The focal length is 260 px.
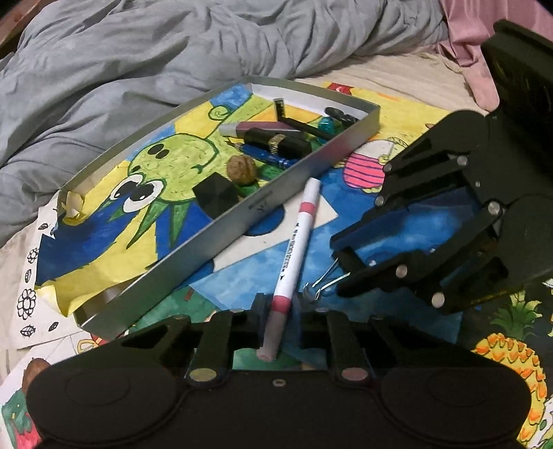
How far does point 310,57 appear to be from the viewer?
0.389 m

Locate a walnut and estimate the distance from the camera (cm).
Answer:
(242, 169), 23.0 cm

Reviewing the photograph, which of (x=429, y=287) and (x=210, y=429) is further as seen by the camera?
(x=429, y=287)

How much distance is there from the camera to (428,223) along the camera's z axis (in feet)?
0.612

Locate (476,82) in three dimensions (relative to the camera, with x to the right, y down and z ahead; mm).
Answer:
(378, -298, 318)

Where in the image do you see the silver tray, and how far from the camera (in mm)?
(276, 203), 215 mm

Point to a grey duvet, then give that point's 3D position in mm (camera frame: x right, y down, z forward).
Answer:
(172,51), at (-178, -310, 321)

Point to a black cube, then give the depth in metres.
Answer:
(214, 193), 0.214 metres

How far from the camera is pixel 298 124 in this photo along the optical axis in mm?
263

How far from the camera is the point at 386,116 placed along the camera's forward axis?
0.294m

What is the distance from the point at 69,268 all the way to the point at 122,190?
5.68 inches

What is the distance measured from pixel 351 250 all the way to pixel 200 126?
0.951 feet

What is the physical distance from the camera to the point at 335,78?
408mm

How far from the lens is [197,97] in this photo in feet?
1.144

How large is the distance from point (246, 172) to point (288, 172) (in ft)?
0.164

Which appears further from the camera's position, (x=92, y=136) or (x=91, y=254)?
(x=92, y=136)

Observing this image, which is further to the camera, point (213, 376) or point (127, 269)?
point (127, 269)

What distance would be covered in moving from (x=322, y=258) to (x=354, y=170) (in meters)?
0.106

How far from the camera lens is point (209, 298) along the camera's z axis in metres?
0.181

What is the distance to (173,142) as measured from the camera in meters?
0.324

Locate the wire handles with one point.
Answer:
[334,280]

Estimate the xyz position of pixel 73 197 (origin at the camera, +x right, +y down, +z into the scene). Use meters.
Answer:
(-0.288, -0.057, 0.272)
